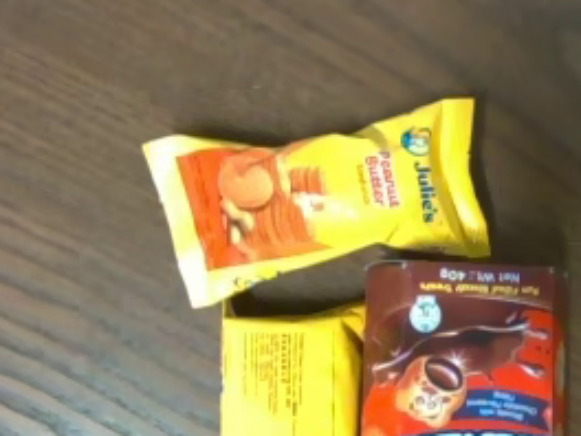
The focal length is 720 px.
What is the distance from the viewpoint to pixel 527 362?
0.249 m

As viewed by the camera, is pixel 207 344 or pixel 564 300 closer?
pixel 564 300

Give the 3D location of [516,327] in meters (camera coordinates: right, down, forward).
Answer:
(0.082, 0.040, 0.251)

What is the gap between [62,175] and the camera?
0.310 m

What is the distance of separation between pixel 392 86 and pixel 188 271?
11.5 centimetres

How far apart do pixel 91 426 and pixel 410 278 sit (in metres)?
0.139

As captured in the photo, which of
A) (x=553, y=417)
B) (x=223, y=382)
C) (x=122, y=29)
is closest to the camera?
(x=553, y=417)

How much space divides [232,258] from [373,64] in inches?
4.11

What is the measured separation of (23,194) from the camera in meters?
0.309

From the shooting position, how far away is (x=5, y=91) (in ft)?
1.036

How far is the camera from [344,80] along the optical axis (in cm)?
31.1

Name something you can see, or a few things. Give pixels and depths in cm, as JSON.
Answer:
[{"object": "red Hello Panda box", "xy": [465, 382], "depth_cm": 25.0}]

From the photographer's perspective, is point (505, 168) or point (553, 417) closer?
point (553, 417)

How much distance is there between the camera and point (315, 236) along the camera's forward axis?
10.75 inches

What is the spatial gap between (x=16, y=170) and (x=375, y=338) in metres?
0.158

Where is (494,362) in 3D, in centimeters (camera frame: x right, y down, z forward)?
(7.4, 5.2, 25.0)

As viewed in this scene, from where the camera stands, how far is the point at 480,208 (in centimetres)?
30.0

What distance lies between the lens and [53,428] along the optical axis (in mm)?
295
